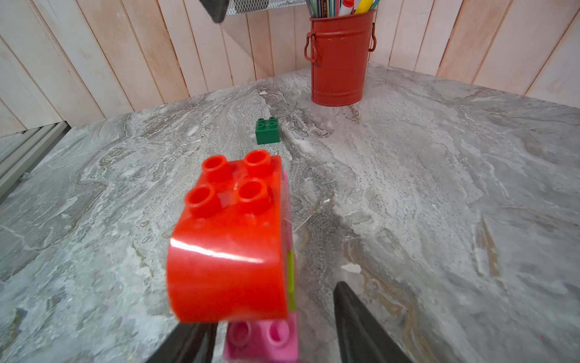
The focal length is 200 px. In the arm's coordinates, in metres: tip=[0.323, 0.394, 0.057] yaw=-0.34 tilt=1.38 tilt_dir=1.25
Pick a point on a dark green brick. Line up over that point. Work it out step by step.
Dark green brick: at (266, 131)
Where the gripper would land: (280, 294)
Offset right in the image: about -0.022 m
Offset up in the image: about 0.211 m
Image right, in the arm's axes = (cos(yaw), sin(yaw)) = (cos(-0.34), sin(-0.34)) = (0.943, -0.333)
Image up, in the arm's axes = (-sin(yaw), cos(yaw)) = (0.333, 0.943)
Move = offset right * image right + offset up * image up = -0.022 * (0.943, -0.333) + 0.211 * (0.333, 0.943) = (0.050, 0.206) m
Target = tip + move = (0.323, 0.394) + (0.050, 0.206) = (0.373, 0.600) m
Length of the move = sqrt(0.050^2 + 0.206^2) = 0.212 m
Lined up to begin with (within 0.02 m)? 0.212 >= 0.02, so no
